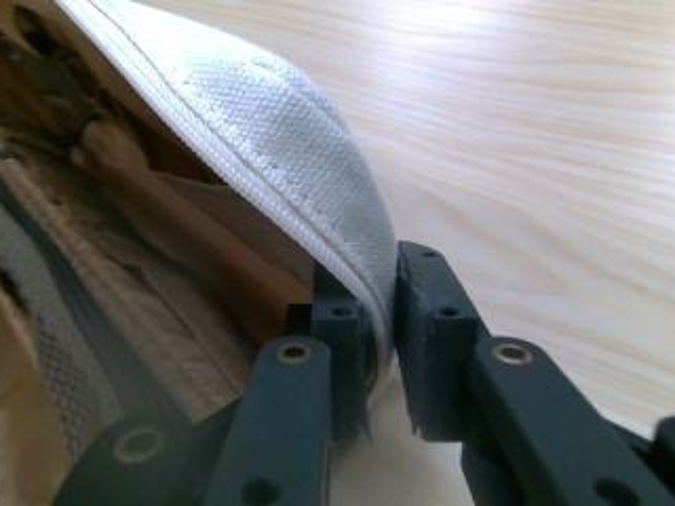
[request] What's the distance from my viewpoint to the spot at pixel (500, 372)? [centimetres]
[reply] The camera sees the spot at pixel (500, 372) at a depth of 6.8 centimetres.
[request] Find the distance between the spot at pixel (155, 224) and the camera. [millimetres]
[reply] Looking through the camera, the spot at pixel (155, 224) is about 190 millimetres away.
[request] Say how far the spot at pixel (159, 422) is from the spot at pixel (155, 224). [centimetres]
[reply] In the real scene, the spot at pixel (159, 422) and the spot at pixel (155, 224) are separated by 14.5 centimetres, point to point.
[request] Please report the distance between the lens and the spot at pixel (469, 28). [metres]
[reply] The spot at pixel (469, 28) lies at roughly 0.261 metres from the camera.
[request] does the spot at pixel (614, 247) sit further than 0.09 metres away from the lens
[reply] yep
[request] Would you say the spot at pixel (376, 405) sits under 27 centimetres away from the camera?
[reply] yep
